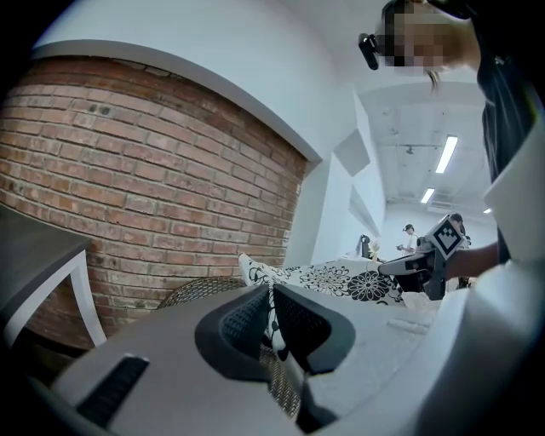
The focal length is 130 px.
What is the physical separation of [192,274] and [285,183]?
2.268 feet

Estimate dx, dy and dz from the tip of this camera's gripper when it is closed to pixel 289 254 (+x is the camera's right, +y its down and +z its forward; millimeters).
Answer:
(104, 178, 725)

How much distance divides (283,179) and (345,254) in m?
1.62

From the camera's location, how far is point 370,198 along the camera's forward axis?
182.0cm

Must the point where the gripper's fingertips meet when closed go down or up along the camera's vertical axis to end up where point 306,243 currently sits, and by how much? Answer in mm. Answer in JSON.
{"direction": "down", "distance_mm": 95}

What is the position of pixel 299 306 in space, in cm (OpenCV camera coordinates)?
(1.8, 5.7, 7.3)

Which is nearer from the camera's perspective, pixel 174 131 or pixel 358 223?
pixel 174 131

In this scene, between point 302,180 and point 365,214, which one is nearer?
point 302,180

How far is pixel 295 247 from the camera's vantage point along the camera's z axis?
2.640ft

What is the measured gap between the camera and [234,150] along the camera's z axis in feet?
1.76

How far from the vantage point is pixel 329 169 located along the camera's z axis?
0.73m

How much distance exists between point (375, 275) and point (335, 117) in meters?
1.01

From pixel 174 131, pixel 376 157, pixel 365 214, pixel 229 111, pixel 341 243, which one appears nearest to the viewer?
pixel 174 131

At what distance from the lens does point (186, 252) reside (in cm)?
46.2

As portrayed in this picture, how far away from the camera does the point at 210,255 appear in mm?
531

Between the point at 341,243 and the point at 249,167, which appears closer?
the point at 249,167

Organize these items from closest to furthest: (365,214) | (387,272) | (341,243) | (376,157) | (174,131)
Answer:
1. (387,272)
2. (174,131)
3. (341,243)
4. (365,214)
5. (376,157)

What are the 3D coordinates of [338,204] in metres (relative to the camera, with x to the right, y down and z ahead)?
(0.465, -0.104, 0.841)

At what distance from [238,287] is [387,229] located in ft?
19.45

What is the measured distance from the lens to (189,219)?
0.46 meters

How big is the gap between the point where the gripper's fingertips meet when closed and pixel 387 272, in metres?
0.26

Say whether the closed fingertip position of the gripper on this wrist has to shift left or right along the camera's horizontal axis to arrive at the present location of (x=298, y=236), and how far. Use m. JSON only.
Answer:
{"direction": "right", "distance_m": 0.160}

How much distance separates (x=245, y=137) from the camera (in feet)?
1.83

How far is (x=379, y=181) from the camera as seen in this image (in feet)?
8.20

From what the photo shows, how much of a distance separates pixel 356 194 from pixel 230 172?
54.63 inches

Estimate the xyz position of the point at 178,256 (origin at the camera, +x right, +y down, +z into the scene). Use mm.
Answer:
(-378, 151, 441)

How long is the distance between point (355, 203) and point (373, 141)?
1751 mm
